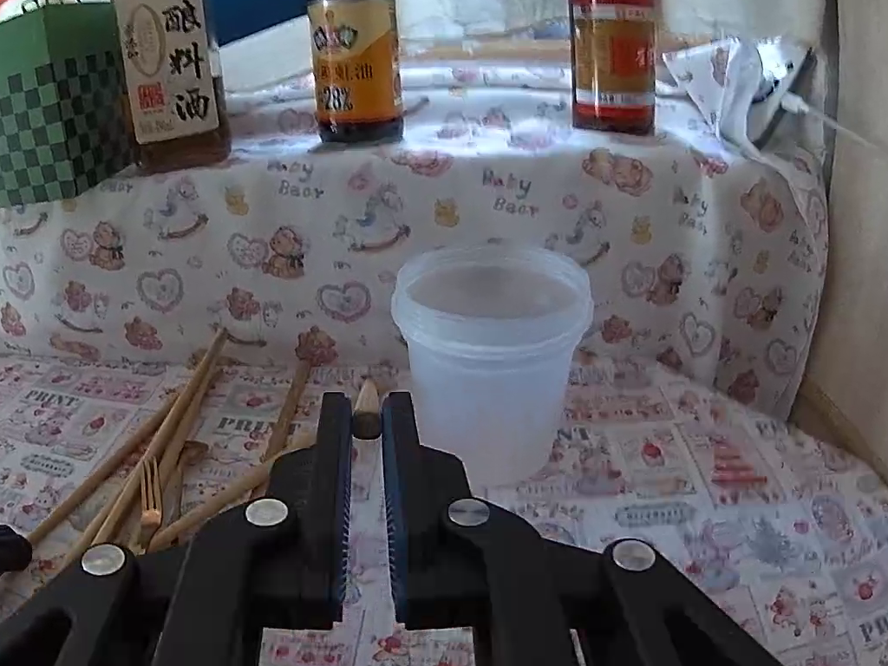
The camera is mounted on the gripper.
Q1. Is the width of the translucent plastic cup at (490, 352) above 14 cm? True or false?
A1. False.

